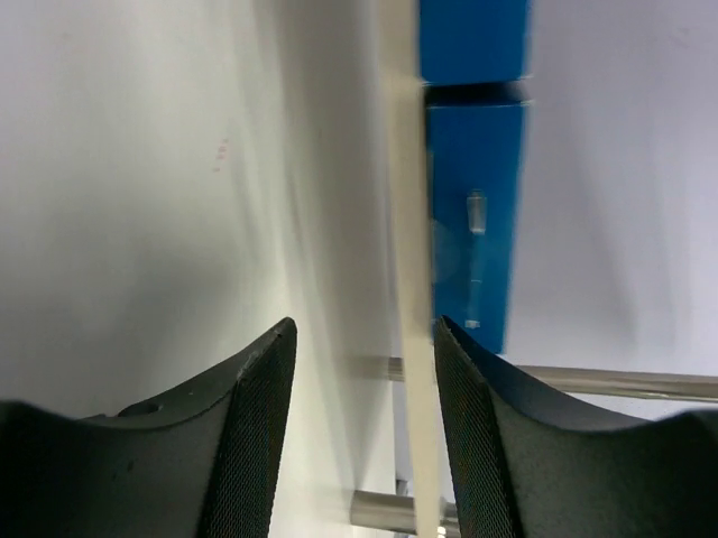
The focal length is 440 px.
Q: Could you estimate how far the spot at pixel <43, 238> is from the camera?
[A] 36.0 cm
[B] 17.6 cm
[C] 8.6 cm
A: C
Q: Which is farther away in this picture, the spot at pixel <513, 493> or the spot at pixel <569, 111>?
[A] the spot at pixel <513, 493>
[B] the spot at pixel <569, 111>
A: B
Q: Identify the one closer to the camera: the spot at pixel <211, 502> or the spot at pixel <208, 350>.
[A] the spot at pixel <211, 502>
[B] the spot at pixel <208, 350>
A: A
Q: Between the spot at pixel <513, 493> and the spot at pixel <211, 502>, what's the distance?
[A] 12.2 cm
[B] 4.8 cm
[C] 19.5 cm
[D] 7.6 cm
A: B
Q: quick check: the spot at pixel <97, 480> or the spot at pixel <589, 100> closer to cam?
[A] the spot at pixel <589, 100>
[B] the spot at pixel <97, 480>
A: B
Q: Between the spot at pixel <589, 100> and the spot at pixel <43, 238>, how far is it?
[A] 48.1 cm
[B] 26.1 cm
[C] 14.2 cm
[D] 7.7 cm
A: A
